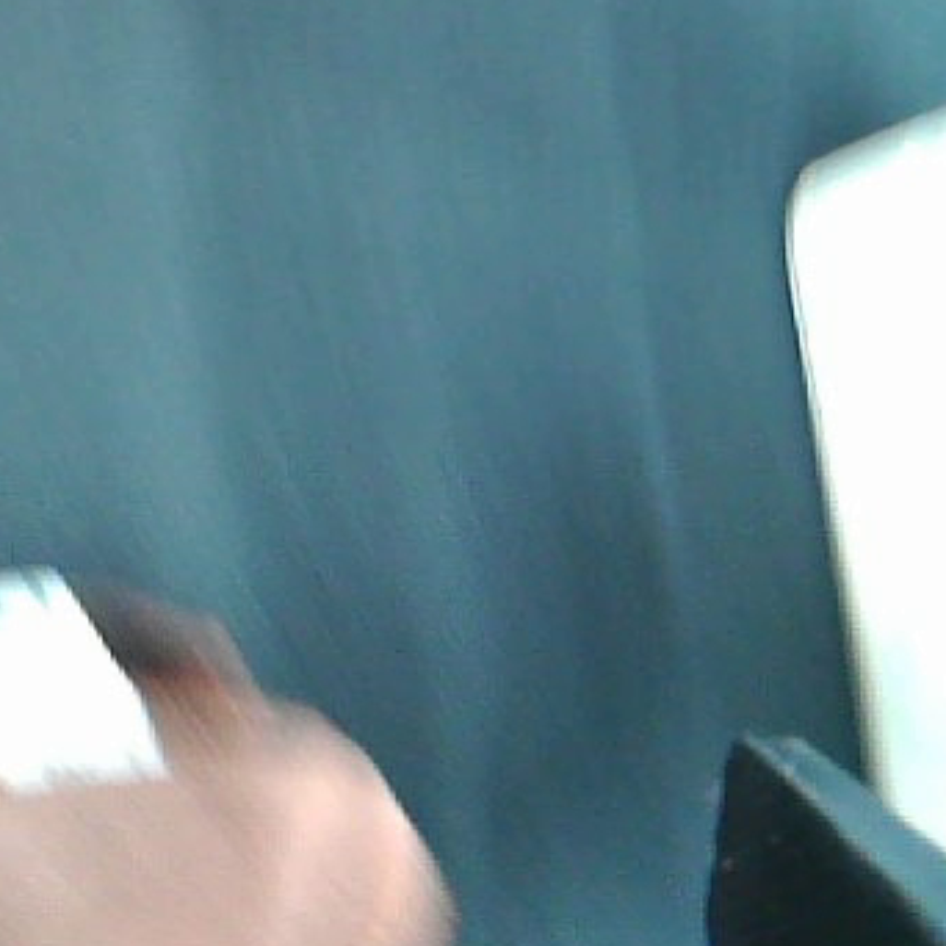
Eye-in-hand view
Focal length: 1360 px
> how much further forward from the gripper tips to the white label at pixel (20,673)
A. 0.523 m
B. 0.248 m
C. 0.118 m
C. 0.118 m
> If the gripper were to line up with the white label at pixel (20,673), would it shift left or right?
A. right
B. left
B. left
